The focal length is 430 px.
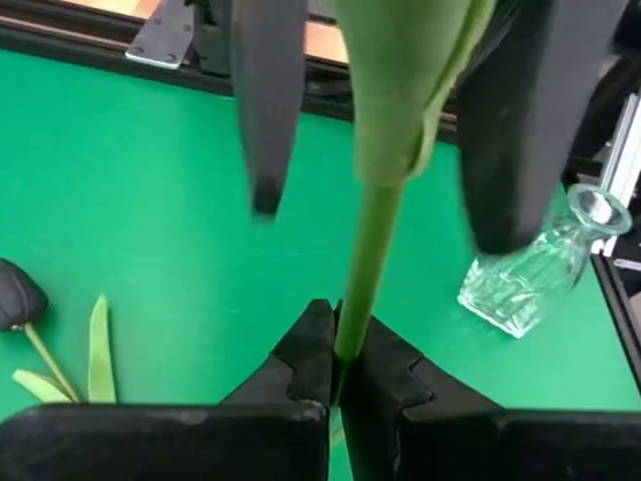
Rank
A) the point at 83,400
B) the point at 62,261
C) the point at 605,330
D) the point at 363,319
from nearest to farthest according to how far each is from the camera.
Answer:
the point at 363,319
the point at 83,400
the point at 62,261
the point at 605,330

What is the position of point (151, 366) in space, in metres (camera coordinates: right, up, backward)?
(-0.103, -0.077, -0.257)

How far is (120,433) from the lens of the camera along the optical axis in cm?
3.4

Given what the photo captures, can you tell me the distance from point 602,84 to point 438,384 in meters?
0.447

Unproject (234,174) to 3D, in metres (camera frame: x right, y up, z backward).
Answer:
(-0.074, 0.056, -0.365)

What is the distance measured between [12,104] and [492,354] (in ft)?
1.436

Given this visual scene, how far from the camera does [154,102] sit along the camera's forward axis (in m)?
0.394

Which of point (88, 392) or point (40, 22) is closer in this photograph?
point (88, 392)

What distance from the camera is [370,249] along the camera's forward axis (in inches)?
2.78

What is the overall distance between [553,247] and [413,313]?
102mm

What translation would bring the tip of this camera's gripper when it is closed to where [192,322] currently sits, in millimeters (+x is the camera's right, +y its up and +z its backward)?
(-86, -34, -169)

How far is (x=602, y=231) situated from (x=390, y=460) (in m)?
0.253

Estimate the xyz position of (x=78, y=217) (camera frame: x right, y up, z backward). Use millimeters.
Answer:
(-178, 17, -304)

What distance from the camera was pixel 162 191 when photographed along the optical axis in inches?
13.20

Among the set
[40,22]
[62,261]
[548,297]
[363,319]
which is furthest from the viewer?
[40,22]

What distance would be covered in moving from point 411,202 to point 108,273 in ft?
0.842

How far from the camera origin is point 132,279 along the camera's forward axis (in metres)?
0.286

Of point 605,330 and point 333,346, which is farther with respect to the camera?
point 605,330

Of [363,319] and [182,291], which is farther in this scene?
[182,291]

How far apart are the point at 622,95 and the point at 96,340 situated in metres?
0.466

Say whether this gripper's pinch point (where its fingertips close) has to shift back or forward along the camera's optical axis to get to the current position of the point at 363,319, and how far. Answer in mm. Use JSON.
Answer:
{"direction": "back", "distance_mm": 33}

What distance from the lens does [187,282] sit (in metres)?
0.295

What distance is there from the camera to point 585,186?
27.2cm

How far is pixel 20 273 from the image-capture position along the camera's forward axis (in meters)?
0.244

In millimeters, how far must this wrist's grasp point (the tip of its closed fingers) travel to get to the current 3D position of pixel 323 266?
220

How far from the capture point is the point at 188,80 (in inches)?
16.23

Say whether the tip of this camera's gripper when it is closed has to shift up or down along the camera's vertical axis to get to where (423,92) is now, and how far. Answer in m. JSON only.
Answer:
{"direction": "up", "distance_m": 0.040}
